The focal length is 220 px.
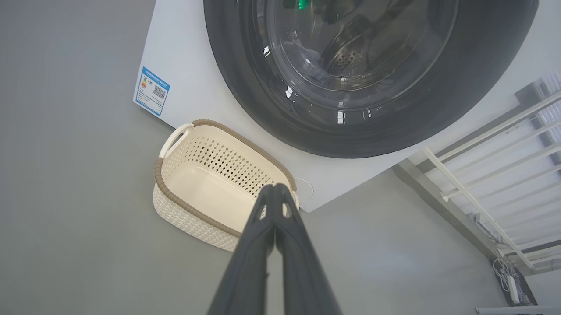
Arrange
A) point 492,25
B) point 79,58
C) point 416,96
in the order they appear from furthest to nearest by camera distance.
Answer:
1. point 79,58
2. point 416,96
3. point 492,25

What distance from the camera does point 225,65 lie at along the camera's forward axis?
1.179 ft

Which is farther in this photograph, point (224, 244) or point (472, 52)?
point (224, 244)

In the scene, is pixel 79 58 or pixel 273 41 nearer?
pixel 273 41

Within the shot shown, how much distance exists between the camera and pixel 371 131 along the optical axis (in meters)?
0.389

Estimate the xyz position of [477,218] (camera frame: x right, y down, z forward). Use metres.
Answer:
(1.579, 0.522, 1.655)

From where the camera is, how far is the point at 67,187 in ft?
1.135

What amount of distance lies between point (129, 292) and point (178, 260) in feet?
0.278

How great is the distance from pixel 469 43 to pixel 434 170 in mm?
1513

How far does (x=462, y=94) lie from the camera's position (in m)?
0.316

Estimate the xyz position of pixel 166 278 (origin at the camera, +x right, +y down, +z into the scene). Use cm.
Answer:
(-19.8, 21.9, 36.3)

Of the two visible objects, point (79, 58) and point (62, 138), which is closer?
point (62, 138)

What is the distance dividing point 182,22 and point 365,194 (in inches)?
37.10

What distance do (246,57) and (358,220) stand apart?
733mm

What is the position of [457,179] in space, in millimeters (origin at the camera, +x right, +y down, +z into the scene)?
(1241, 181, 1464)

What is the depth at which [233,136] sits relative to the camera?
48.1 cm

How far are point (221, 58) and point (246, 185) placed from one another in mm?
315

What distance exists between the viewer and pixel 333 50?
0.368m

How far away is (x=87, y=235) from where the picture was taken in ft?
1.084

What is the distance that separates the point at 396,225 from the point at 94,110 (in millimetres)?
1194

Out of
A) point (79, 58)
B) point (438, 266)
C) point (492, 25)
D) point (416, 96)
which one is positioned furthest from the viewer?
point (438, 266)

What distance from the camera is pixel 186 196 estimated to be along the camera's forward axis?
1.521ft

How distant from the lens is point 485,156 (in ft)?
4.302
